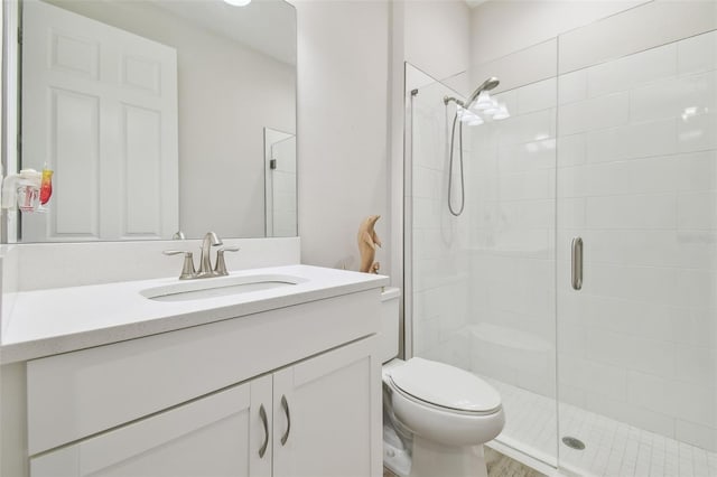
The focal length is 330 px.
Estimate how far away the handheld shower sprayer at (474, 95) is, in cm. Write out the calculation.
Edge pixels: (444, 104), (499, 80)
True span ≈ 35.6 cm
Apparent span = √((499 − 444)² + (104 − 80)²) = 60 px
Depth = focal length × true span ÷ apparent span = 330 × 35.6 ÷ 60 = 195.8 cm
